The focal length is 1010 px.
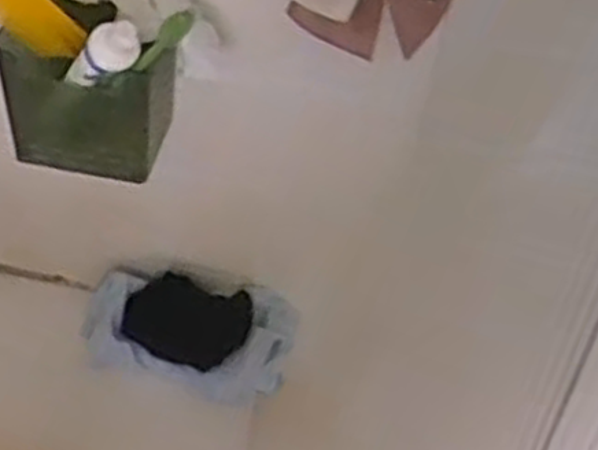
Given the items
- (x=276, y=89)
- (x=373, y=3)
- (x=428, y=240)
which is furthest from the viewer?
(x=428, y=240)

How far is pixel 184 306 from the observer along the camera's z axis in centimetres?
82.1

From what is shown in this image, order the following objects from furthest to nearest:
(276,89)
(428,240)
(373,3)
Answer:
(428,240) > (276,89) > (373,3)

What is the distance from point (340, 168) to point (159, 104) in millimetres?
265

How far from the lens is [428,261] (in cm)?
97.2

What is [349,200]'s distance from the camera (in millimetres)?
923

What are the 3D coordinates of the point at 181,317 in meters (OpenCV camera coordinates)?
(-0.095, 0.074, 0.816)

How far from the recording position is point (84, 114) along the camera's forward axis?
0.671 m

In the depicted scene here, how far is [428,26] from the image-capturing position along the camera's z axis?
2.083 ft

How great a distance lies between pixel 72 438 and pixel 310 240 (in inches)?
11.08

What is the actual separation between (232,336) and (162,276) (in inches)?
3.10

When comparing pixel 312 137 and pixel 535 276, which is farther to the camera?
pixel 535 276

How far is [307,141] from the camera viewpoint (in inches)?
34.10

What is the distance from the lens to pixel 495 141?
0.887 m

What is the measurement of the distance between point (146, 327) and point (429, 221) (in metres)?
0.287

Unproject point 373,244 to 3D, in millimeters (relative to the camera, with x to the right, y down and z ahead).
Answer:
(69, 18, 957)

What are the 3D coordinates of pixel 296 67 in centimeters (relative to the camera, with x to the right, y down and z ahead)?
(-0.2, -12.5, 80.0)

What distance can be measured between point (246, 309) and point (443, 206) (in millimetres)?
220

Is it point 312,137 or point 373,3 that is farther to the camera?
point 312,137

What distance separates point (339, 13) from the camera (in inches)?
24.94

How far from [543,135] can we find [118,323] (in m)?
0.393

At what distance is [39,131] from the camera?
2.245ft
